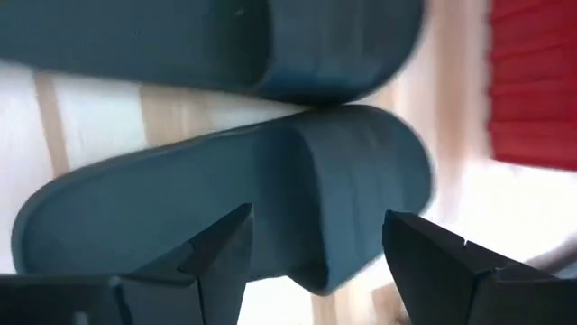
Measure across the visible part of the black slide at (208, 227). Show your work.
Physical span ≈ 24.0 cm
Edge pixels: (20, 272), (431, 176)
Span in the image = √((431 − 20)² + (272 − 176)²) = 422 px
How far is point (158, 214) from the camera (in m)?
0.142
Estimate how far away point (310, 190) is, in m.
0.144
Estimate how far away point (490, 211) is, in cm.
29.5
